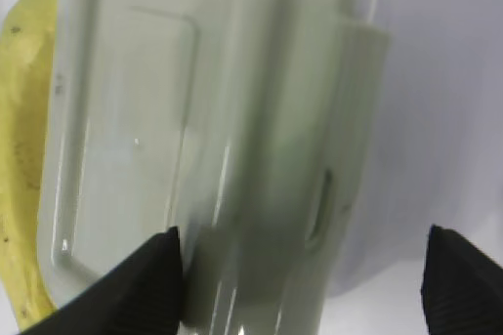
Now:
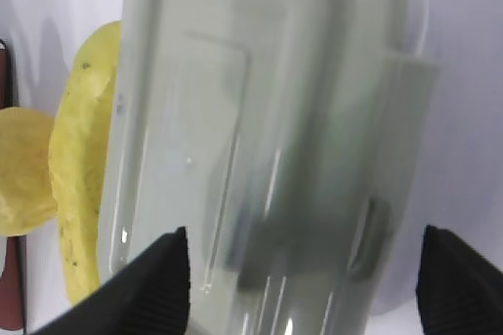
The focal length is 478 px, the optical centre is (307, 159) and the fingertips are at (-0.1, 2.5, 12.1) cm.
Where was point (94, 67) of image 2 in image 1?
[25, 32]
